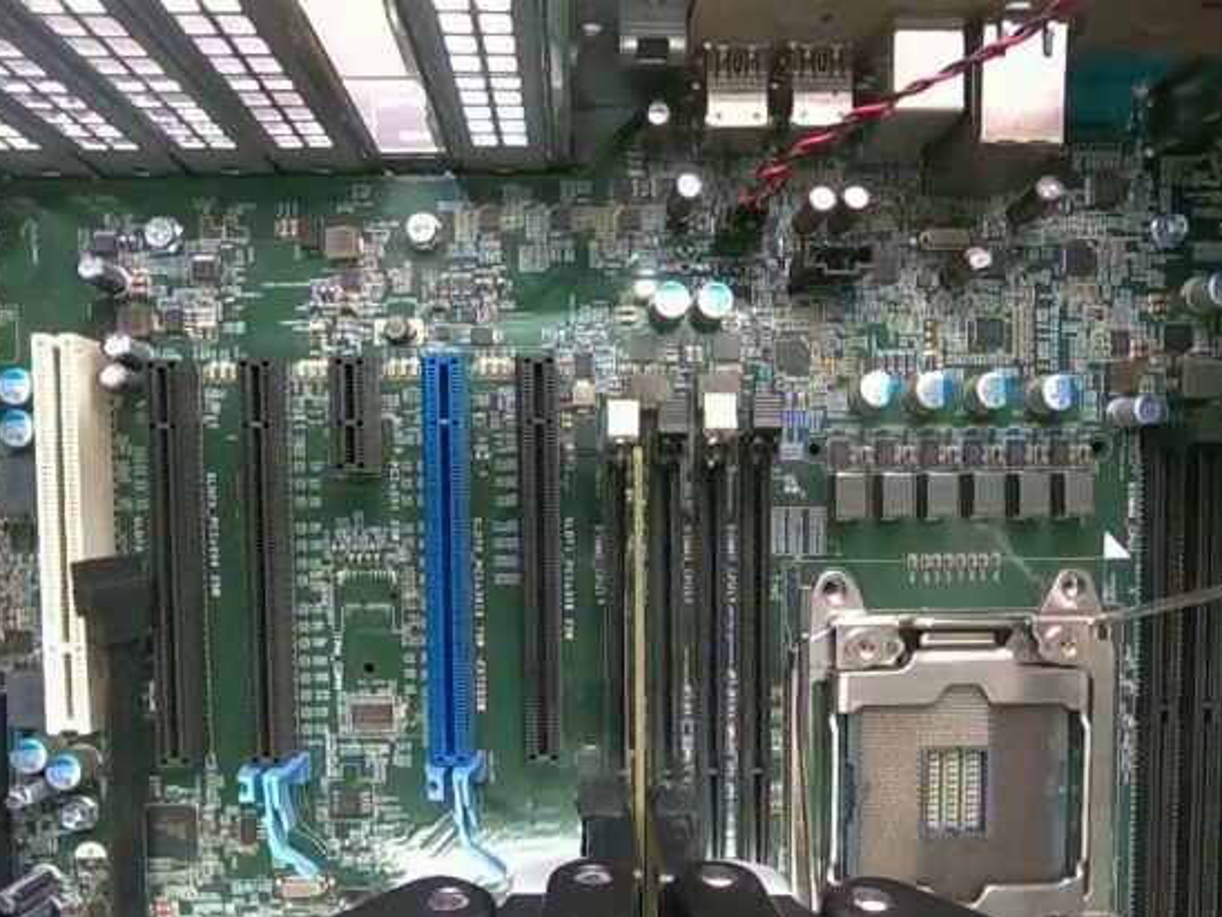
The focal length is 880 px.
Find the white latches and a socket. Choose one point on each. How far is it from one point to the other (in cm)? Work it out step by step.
White latches: at (627, 416), depth ≈ 18.1 cm
Socket: at (953, 770), depth ≈ 20.3 cm
Gap in the image plane ≈ 11.0 cm
Depth gap = 20.3 - 18.1 = 2.2 cm
Straight-line distance = sqrt(gap in the image plane^2 + depth gap^2) = sqrt(11.0^2 + 2.2^2) = 11.2 cm
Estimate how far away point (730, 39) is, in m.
0.176
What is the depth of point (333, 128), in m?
0.175
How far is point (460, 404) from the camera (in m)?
0.190
